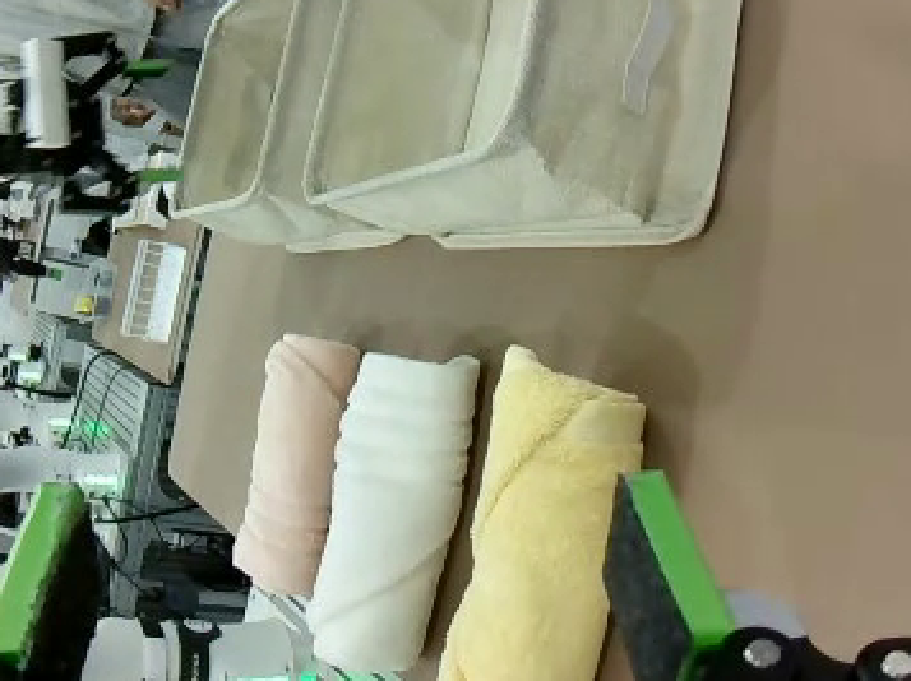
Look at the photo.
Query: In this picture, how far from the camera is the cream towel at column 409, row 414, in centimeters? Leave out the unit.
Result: 57.4
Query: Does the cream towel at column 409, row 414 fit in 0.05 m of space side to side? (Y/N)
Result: N
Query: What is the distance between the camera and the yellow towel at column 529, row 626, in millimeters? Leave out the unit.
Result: 422
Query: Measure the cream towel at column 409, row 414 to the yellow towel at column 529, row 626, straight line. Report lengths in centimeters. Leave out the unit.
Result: 18.0
